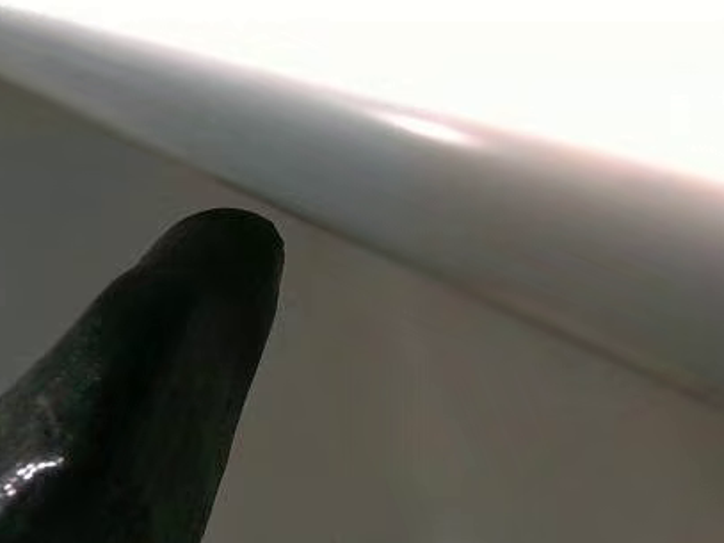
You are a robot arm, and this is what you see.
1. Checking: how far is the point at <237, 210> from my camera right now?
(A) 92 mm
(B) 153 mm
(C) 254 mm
(A) 92 mm
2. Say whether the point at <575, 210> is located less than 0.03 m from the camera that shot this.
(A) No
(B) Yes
(A) No
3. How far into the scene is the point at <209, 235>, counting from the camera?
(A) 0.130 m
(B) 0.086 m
(B) 0.086 m
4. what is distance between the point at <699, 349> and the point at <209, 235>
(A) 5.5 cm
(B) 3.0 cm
(A) 5.5 cm
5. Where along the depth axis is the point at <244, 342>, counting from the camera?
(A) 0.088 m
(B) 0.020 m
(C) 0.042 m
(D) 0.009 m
(A) 0.088 m
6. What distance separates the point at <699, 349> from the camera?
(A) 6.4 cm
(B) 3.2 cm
(A) 6.4 cm
